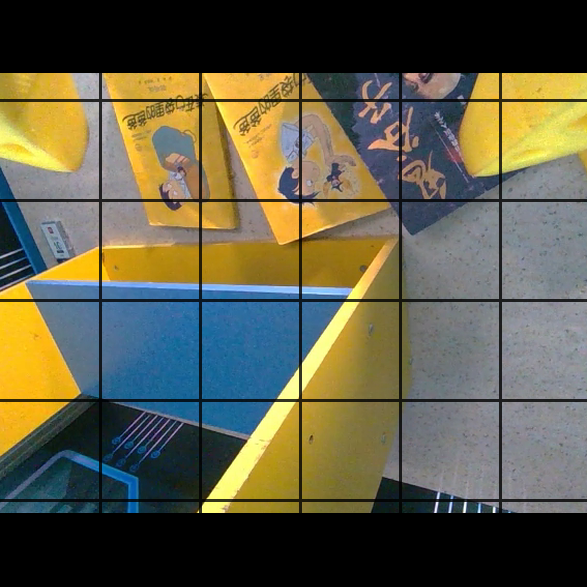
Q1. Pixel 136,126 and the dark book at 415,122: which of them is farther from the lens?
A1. pixel 136,126

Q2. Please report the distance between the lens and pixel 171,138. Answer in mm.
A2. 494 mm

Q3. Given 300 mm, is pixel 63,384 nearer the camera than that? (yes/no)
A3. no

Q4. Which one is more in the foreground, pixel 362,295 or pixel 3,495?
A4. pixel 362,295

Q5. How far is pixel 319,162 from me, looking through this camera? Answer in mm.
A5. 428 mm

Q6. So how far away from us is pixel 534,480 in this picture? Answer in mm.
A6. 512 mm

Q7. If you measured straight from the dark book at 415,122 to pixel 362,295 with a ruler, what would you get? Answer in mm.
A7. 167 mm

